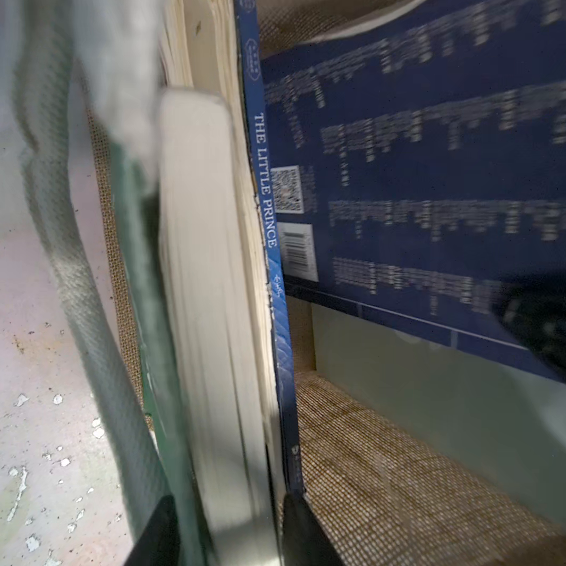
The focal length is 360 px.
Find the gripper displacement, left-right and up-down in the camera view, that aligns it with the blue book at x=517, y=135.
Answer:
That's 7.5 centimetres right and 7.9 centimetres up.
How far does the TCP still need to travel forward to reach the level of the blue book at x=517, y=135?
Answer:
4.0 centimetres ahead.
